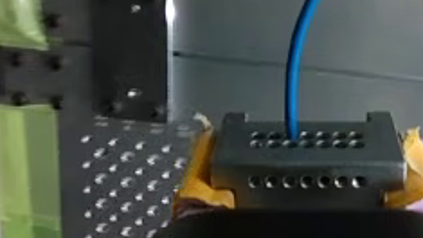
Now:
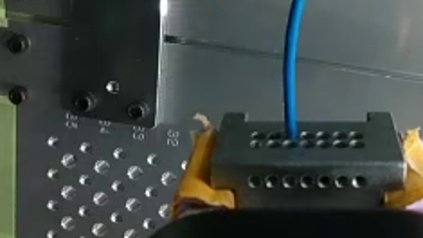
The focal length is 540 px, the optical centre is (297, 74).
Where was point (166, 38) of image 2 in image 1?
[174, 53]
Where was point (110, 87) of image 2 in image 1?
[132, 93]
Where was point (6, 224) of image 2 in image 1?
[51, 207]
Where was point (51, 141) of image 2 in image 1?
[85, 139]
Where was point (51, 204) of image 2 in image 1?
[88, 189]
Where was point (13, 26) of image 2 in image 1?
[52, 49]
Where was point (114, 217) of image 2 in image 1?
[139, 196]
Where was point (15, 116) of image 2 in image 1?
[55, 120]
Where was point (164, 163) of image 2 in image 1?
[177, 151]
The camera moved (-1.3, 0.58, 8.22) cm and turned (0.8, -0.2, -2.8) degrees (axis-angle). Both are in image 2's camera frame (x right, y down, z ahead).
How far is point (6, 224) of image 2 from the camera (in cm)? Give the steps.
Match in image 1: (51, 207)
Lens distortion: small
Corrected for the turn = (51, 207) rotated by (-0.8, 0.2, 2.8) degrees = (46, 203)
Parallax in x = 46 - 6 = 40 px
Pixels from centre = 46 - 297 = -251 px
Depth = (focal length × move right - pixels from centre × move ahead) / parallax = (540 × (-1.3) - (-251) × 8.22) / 40 = (-702 - (-2063.22)) / 40 = 1361.22 / 40 = 34.0 cm
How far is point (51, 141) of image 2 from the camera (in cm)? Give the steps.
Match in image 1: (85, 139)
Lens distortion: small
Corrected for the turn = (85, 139) rotated by (-0.8, 0.2, 2.8) degrees = (84, 136)
Parallax in x = 84 - 51 = 33 px
Pixels from centre = 84 - 297 = -213 px
Depth = (focal length × move right - pixels from centre × move ahead) / parallax = (540 × (-1.3) - (-213) × 8.22) / 33 = (-702 - (-1750.86)) / 33 = 1048.86 / 33 = 31.8 cm
